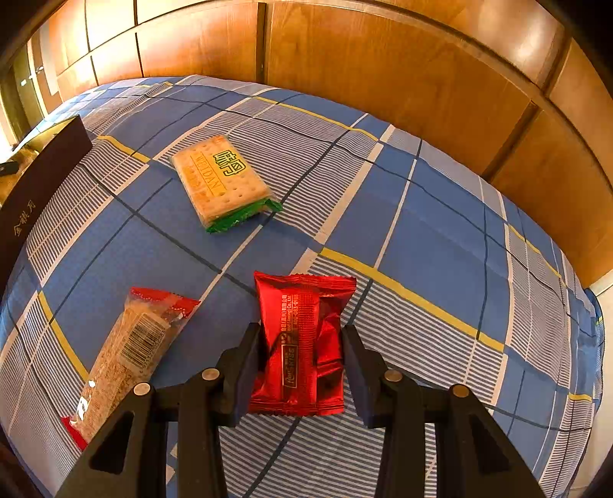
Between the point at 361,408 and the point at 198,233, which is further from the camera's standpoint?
the point at 198,233

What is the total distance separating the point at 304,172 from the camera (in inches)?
7.01

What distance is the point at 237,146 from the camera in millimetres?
187

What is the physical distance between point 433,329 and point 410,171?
0.495 feet

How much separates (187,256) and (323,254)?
0.09 m

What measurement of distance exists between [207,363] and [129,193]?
0.15 metres

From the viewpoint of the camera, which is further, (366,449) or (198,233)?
(198,233)

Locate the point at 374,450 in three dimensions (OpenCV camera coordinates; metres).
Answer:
(0.039, 0.098, 0.094)

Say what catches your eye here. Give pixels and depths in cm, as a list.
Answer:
- grain bar [130, 356]: 8.5 cm
- blue plaid bedspread [422, 238]: 16.1 cm
- green-ended cracker pack [222, 180]: 14.4 cm
- red foil packet [303, 299]: 10.9 cm

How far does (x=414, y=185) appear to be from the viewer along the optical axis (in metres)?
0.19

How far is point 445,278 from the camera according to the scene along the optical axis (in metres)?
0.15

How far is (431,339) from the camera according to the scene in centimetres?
12.7

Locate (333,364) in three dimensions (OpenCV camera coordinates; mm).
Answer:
(15, 45, 104)

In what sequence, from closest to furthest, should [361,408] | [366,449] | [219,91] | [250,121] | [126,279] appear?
[361,408] < [366,449] < [126,279] < [250,121] < [219,91]

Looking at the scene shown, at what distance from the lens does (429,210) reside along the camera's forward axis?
0.579ft

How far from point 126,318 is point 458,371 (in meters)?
0.20

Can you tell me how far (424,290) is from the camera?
0.466 feet

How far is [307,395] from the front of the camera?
97 millimetres
